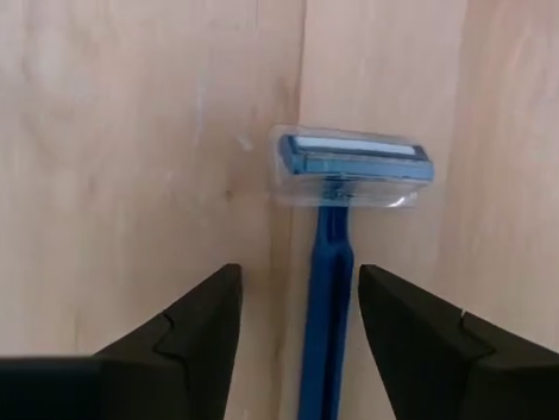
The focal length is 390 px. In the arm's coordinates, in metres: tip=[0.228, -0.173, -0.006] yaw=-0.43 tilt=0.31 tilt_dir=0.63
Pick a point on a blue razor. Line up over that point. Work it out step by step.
Blue razor: at (335, 249)
Spot straight below the gripper: (300, 282)
Error right in the image ≈ 0.009 m
Error up in the image ≈ 0.011 m
Image right, in the arm's axes = (cos(yaw), sin(yaw)) = (cos(-0.43), sin(-0.43)) = (0.909, -0.417)
Image up, in the arm's axes = (-sin(yaw), cos(yaw)) = (0.417, 0.909)
Move = error right · image right + error up · image up = 0.009 · (0.909, -0.417) + 0.011 · (0.417, 0.909) = (0.013, 0.006) m
New position = tip + move = (0.228, -0.173) + (0.013, 0.006) = (0.241, -0.167) m
Length of the move = √(0.013² + 0.006²) = 0.014 m
Already lined up (within 0.02 m)? 0.014 < 0.02, so yes
